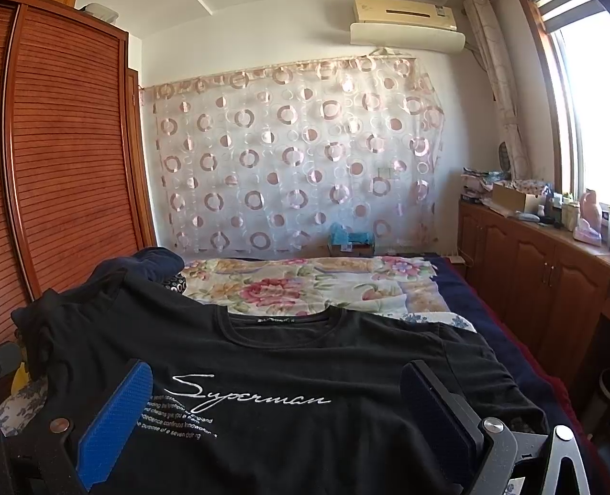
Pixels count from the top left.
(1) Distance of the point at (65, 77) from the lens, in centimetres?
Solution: 71.0 centimetres from the camera.
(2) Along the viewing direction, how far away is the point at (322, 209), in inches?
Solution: Maybe 83.6 inches.
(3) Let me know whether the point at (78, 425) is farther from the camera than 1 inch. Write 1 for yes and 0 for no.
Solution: 1
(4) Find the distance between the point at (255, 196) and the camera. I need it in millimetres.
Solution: It's about 2128 millimetres away.
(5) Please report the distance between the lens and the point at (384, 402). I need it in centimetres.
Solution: 27.5 centimetres.
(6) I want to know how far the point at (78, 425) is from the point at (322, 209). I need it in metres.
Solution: Just about 2.101 metres.
